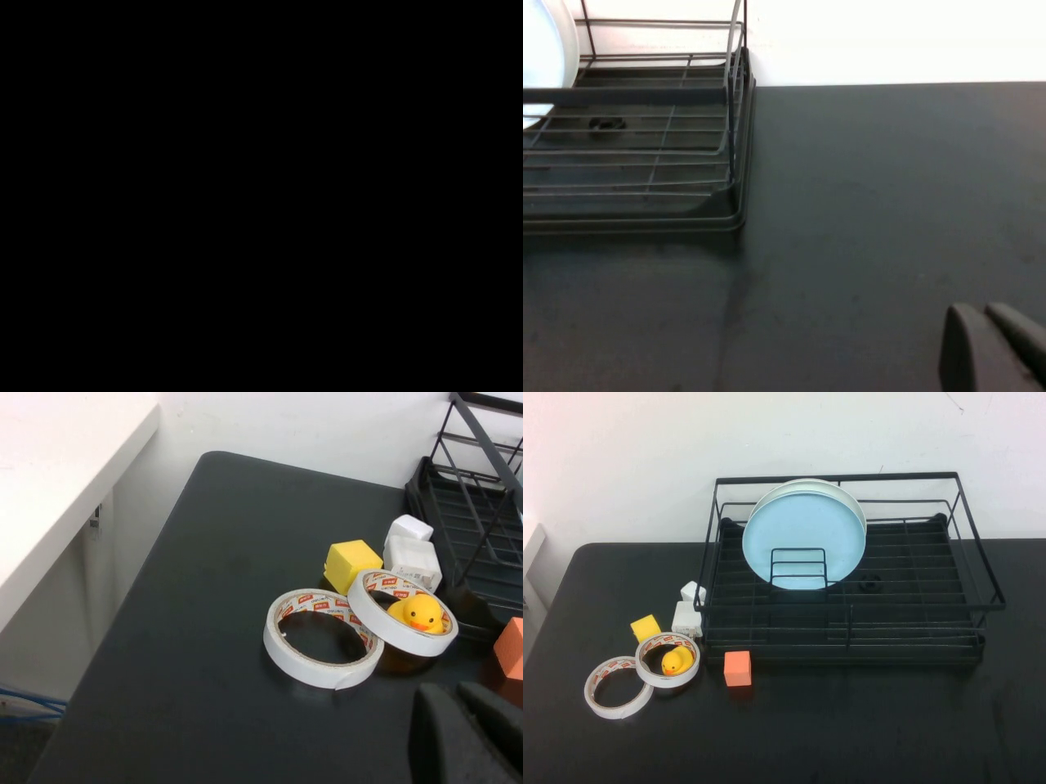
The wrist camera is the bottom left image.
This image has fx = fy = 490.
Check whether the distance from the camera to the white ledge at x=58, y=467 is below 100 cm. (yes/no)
yes
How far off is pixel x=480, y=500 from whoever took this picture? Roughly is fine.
about 62 cm
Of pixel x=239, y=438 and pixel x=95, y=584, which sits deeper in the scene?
pixel x=95, y=584
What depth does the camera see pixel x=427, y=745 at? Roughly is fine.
about 10 cm
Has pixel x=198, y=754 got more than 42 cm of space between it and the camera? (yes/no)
no
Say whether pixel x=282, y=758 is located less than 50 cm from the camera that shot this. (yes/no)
yes
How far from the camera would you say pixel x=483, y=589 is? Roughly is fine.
about 48 cm
